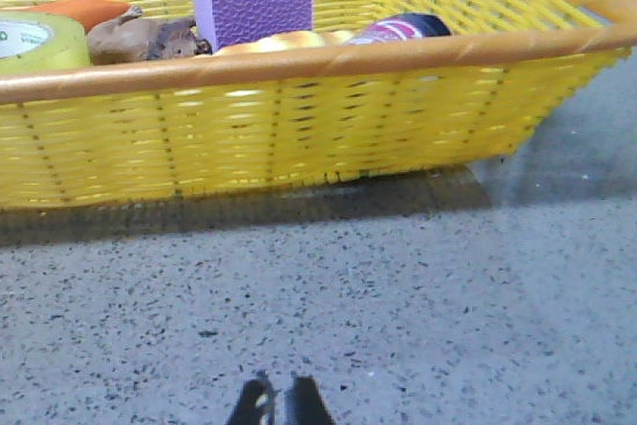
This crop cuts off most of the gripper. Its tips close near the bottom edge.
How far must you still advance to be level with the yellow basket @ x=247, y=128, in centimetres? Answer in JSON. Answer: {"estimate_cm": 11.7}
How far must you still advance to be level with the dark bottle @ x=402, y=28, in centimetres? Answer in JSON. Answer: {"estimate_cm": 18.6}
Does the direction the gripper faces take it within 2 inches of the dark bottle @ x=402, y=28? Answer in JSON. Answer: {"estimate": false}
